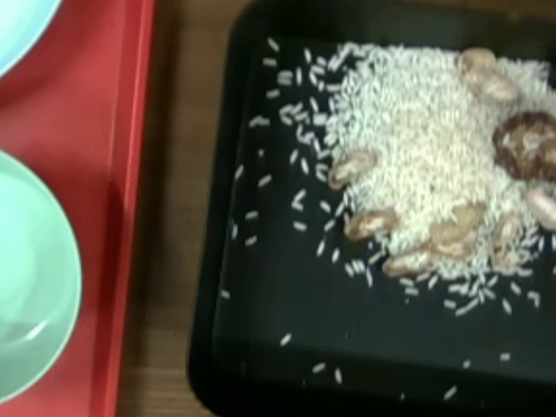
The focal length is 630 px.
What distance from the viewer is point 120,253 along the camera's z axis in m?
0.288

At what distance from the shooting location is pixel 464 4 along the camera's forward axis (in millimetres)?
307

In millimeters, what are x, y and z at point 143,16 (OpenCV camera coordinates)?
(-61, -87, 284)

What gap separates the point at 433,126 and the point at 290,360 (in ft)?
0.425

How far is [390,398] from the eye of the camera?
0.312 metres

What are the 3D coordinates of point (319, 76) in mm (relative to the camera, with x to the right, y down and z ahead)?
(18, -62, 303)

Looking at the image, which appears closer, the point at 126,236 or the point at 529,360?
the point at 126,236

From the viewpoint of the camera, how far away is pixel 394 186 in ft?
0.997

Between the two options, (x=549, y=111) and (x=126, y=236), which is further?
(x=549, y=111)

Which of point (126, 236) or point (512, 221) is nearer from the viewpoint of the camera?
point (126, 236)

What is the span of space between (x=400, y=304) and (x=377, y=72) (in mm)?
110

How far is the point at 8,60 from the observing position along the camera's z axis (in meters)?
0.279

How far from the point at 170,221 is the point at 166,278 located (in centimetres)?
2.9

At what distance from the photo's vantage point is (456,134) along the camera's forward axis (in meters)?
0.303

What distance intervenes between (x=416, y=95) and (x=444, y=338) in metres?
0.117

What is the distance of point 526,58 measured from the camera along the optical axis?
305mm

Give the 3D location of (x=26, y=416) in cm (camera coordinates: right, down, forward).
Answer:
(-12.9, 10.6, 30.1)

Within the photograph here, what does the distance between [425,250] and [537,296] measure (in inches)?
2.33

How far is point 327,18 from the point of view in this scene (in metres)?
0.289

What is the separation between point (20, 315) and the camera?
0.297 metres
